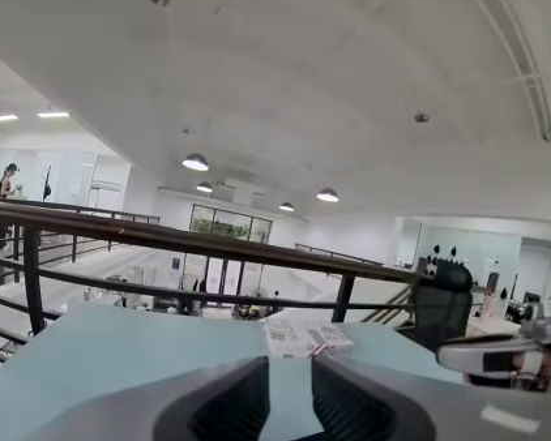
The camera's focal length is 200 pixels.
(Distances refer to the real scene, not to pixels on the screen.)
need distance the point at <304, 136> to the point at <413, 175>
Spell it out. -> Two hundred forty-nine centimetres
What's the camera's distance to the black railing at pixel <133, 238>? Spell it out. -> Fifty-nine centimetres
